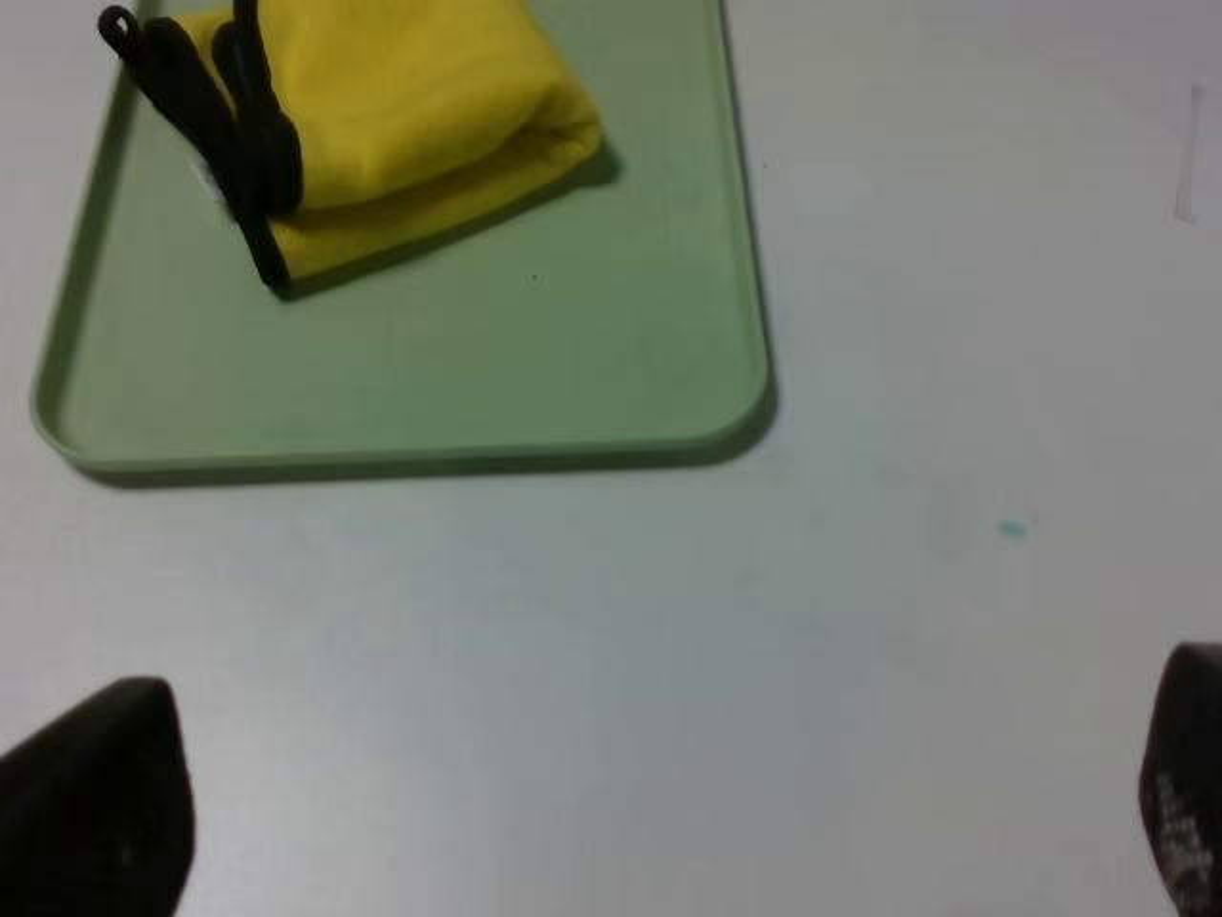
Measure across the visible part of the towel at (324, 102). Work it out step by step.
True size ≈ 14.4 cm
Edges: (197, 146), (541, 30)
Size in pixels = sqrt((541 - 197)^2 + (146 - 30)^2) = 363 px
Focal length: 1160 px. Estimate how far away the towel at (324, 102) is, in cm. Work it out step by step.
Distance = focal length * true size / size in pixels = 1160 * 14.4 / 363 = 46.0 cm
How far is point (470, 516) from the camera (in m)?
0.411
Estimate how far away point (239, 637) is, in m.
0.389
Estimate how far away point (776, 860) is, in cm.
34.7
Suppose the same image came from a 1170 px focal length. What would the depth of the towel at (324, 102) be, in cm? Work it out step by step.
Distance = focal length * true size / size in pixels = 1170 * 14.4 / 363 = 46.4 cm
